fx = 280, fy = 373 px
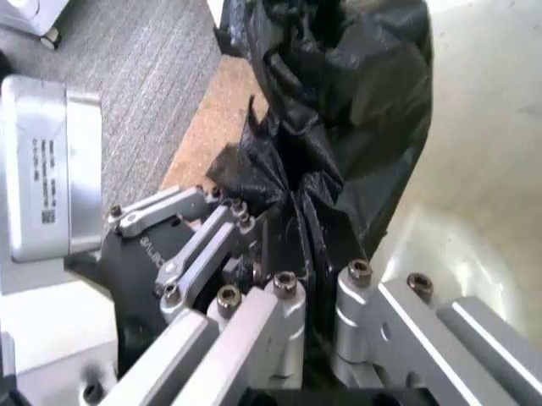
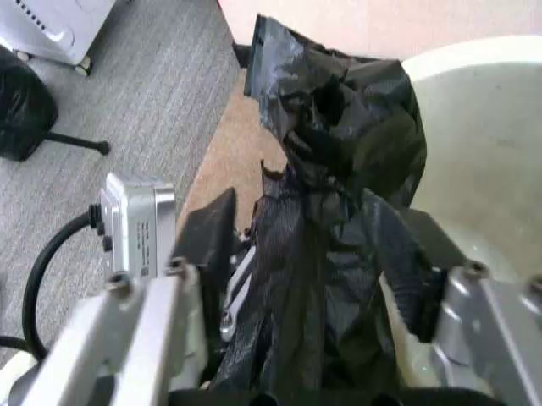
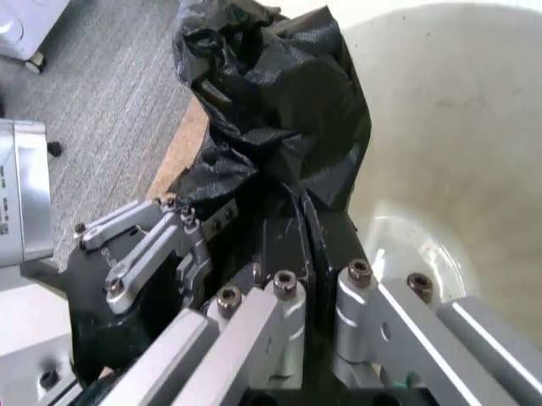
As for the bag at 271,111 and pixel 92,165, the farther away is pixel 92,165.
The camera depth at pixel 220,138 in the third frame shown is 137mm.
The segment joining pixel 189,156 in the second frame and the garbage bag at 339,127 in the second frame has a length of 617mm.
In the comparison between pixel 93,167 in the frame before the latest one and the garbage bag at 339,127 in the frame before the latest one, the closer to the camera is the garbage bag at 339,127 in the frame before the latest one.
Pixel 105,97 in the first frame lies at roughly 762mm from the camera.
